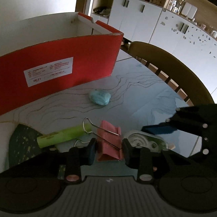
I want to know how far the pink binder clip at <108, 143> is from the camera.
Approx. 14.9 centimeters
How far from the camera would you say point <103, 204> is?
Approx. 4.0 centimeters
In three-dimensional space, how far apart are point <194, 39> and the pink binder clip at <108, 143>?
Approx. 180.8 centimeters
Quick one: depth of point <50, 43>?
Approx. 13.6 centimeters
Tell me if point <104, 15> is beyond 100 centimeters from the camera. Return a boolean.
True
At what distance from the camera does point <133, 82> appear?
Approx. 29.0 centimeters
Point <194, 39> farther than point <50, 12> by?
Approx. 42.1 centimeters
